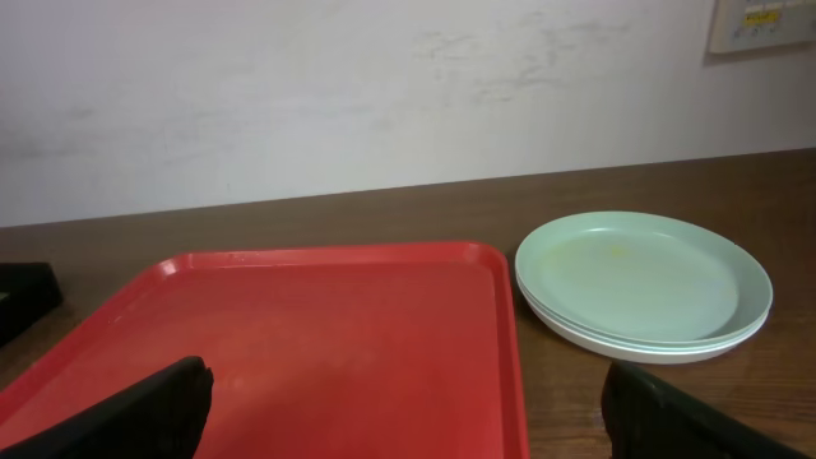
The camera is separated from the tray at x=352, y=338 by 0.357m.
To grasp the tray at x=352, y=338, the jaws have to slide left.
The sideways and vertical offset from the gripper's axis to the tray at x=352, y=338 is 0.046m left and 0.164m down.
